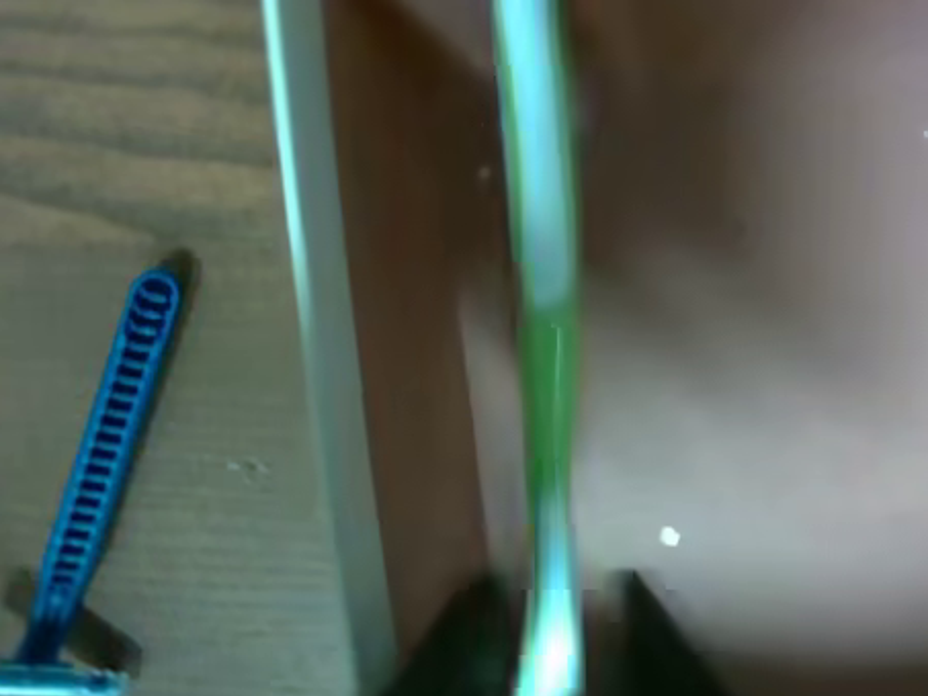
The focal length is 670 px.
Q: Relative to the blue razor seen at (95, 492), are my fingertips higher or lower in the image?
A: lower
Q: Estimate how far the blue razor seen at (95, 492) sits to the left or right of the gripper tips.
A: left 11.1cm
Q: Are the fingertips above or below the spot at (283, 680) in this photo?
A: above
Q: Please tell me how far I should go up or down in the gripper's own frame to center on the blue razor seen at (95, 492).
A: down 2.9cm
